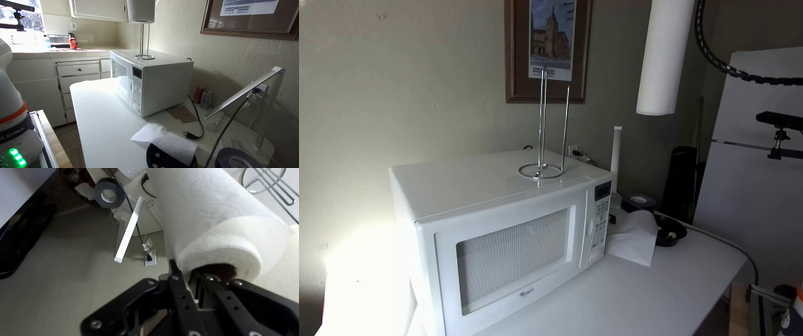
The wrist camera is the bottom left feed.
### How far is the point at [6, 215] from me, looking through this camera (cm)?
104.0 cm.

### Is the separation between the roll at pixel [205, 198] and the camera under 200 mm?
Yes.

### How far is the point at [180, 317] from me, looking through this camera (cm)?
7.9 cm.

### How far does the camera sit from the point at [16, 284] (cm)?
127.1 cm.

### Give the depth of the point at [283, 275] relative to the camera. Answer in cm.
69.3 cm.

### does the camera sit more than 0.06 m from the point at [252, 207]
Yes.

